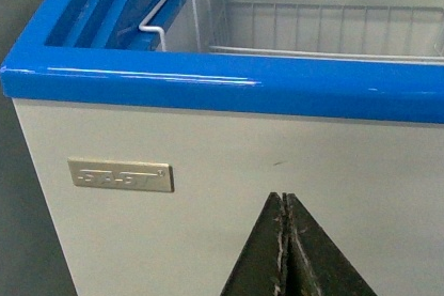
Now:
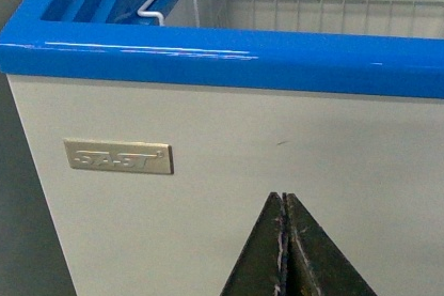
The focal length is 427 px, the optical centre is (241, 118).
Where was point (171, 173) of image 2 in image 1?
[171, 191]
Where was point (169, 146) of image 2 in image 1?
[169, 166]
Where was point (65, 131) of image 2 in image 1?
[69, 152]
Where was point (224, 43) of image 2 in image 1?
[223, 69]
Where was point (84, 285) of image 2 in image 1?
[88, 295]
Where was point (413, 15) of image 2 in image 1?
[411, 20]
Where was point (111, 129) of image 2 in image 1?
[114, 150]
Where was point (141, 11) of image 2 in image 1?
[142, 25]
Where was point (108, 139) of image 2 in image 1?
[111, 159]
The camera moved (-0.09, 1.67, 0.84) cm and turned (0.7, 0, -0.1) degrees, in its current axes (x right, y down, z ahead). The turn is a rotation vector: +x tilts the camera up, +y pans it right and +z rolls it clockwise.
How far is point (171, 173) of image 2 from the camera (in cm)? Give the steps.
In image 1: (171, 191)
Lens distortion: small
Without the rotation = (171, 191) rotated by (-0.7, 0, 0.1) degrees = (171, 196)
Disparity in y = 196 - 173 = 23 px
Pixels from centre = 196 - 118 = 78 px
Depth = (focal length × move down - pixels from centre × move ahead) / disparity = (427 × 1.67 - 78 × 0.84) / 23 = (713.09 - 65.52) / 23 = 647.57 / 23 = 28.2 cm
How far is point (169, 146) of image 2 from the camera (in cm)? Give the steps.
In image 1: (169, 166)
Lens distortion: small
Without the rotation = (169, 166) rotated by (-0.7, 0, 0.1) degrees = (169, 171)
Disparity in y = 171 - 146 = 25 px
Pixels from centre = 171 - 118 = 53 px
Depth = (focal length × move down - pixels from centre × move ahead) / disparity = (427 × 1.67 - 53 × 0.84) / 25 = (713.09 - 44.52) / 25 = 668.57 / 25 = 26.7 cm
